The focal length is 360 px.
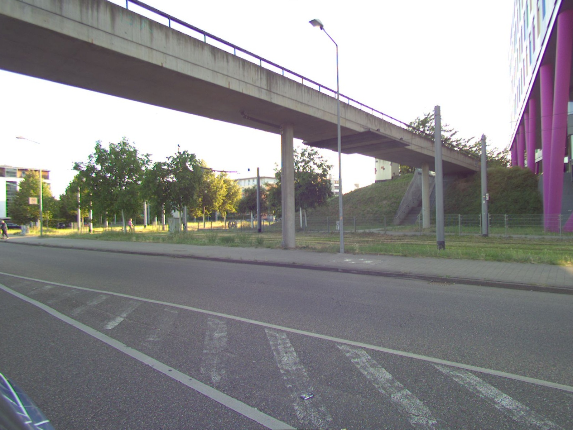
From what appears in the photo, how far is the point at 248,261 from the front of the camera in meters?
12.9

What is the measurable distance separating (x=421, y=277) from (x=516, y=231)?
21002mm

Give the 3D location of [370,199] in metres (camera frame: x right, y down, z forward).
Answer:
(10.18, -1.84, 43.08)

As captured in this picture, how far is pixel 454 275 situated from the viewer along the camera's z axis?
885 cm

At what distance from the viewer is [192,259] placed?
47.9 feet

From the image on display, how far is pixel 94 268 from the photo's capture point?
11706 millimetres

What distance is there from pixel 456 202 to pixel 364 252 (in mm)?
25400

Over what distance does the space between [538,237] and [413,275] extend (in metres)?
15.6

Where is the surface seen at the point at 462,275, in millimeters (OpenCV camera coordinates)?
(4424, 1474, 8858)

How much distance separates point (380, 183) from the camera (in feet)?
153

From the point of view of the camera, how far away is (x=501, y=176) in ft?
113

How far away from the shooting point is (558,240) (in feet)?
61.9

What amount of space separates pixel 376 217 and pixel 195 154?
873 inches

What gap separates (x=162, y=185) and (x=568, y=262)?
20.9 metres

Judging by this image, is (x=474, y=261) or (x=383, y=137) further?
(x=383, y=137)

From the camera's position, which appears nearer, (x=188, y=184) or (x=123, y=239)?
(x=188, y=184)

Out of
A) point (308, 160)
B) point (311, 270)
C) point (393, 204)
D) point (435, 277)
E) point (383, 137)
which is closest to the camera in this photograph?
point (435, 277)

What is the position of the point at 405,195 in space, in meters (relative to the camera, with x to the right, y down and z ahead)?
(13.54, -2.18, 40.36)

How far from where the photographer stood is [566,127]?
2093cm

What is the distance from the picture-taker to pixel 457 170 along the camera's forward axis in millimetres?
36785

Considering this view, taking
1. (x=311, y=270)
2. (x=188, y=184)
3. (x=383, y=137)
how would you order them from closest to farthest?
(x=311, y=270)
(x=383, y=137)
(x=188, y=184)

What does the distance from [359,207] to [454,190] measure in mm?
10698
